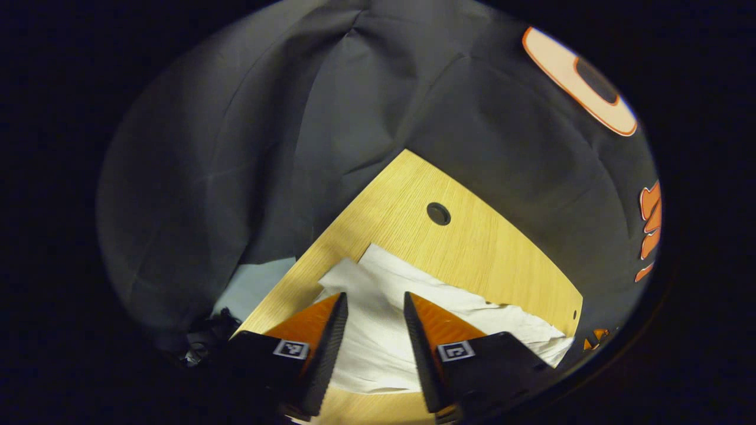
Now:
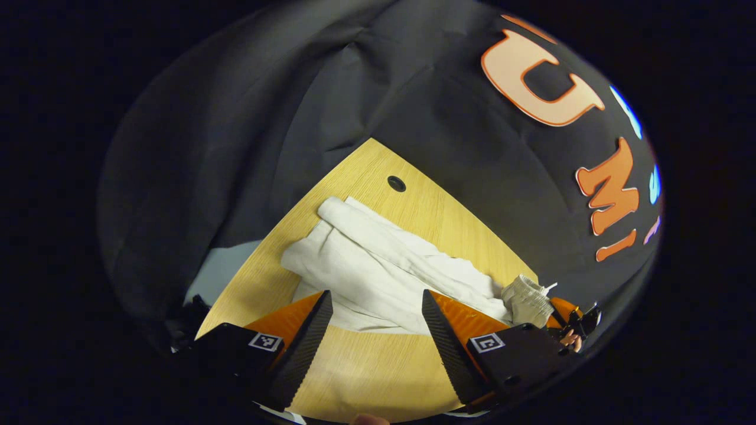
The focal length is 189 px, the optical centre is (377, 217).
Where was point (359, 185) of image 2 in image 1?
[388, 222]
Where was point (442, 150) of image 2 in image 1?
[497, 165]
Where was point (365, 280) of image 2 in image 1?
[386, 354]
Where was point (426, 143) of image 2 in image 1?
[476, 156]
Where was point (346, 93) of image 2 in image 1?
[359, 95]
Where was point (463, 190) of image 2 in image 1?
[521, 215]
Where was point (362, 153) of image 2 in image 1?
[394, 172]
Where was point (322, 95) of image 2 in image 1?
[328, 101]
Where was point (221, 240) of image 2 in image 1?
[248, 261]
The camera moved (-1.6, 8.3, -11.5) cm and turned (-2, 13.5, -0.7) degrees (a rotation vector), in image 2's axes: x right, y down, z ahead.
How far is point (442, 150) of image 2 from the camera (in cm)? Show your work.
Same point in image 1: (497, 165)
Lens distortion: too large to triangulate
Depth ≈ 49.1 cm
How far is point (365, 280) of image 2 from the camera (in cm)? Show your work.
Same point in image 1: (386, 354)
Lens distortion: too large to triangulate
Depth ≈ 31.6 cm
